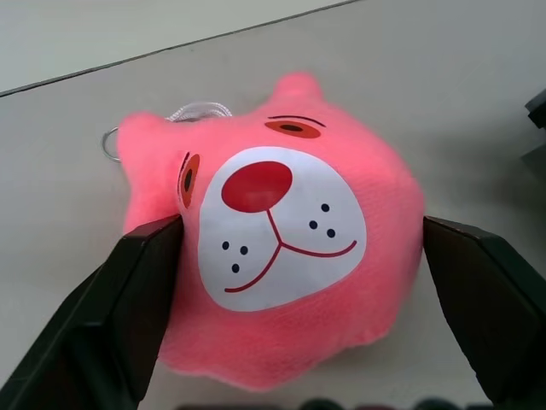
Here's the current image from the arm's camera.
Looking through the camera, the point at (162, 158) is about 0.109 metres away.
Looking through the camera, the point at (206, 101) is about 0.153 metres away.
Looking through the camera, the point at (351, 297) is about 0.079 metres away.
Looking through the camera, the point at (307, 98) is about 0.123 metres away.
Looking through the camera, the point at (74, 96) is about 0.142 metres away.
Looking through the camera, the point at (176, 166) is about 0.106 metres away.
